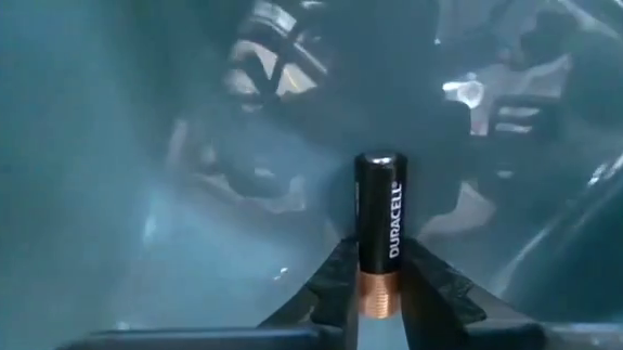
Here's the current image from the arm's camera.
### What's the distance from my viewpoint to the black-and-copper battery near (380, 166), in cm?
9.0

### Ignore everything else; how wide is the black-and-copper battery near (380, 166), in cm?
1.3

